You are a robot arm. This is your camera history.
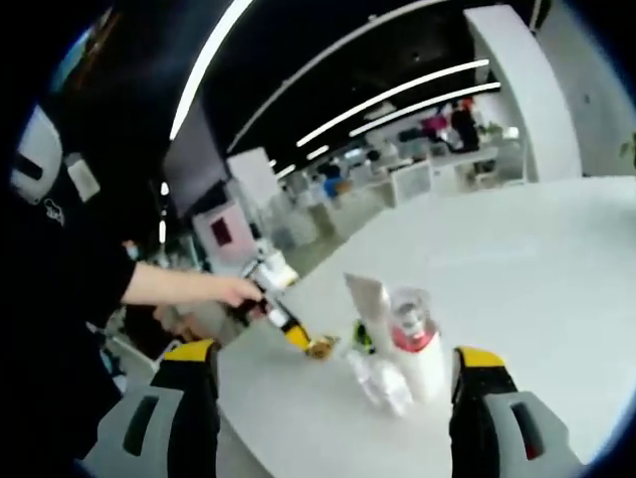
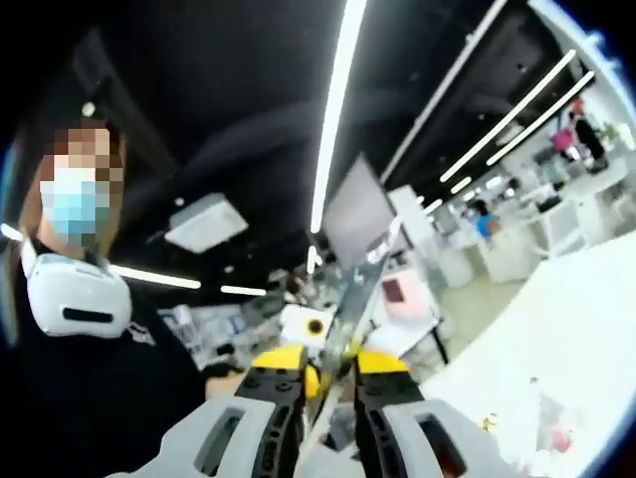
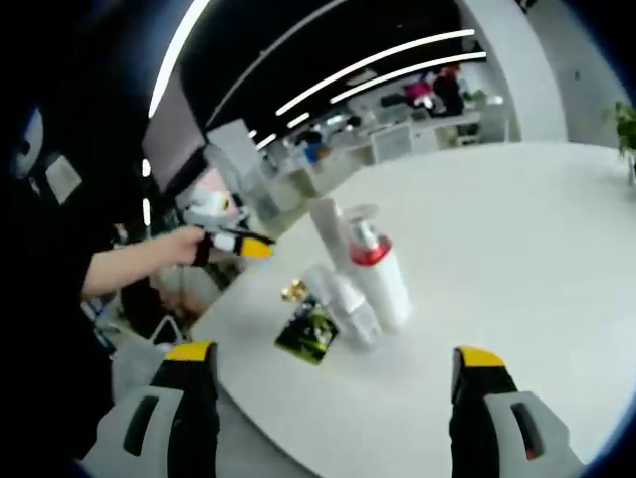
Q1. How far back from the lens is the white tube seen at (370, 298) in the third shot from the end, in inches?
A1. approx. 8.1 inches

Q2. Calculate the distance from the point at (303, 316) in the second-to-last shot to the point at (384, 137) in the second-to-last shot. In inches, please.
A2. approx. 132.1 inches

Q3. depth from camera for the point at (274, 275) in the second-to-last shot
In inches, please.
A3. approx. 231.3 inches

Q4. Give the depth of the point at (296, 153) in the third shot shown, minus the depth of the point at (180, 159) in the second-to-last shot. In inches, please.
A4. 54.3 inches

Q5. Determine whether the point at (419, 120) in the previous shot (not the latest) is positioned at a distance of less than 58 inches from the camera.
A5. no

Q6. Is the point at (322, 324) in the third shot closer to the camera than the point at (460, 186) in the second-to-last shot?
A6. yes

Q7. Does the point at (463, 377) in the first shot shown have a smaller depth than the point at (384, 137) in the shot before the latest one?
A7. yes

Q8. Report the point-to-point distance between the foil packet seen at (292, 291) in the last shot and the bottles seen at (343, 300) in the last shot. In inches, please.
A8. approx. 9.8 inches

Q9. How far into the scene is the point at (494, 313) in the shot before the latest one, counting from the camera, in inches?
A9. approx. 63.5 inches

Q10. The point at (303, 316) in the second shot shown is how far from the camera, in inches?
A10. approx. 10.5 inches

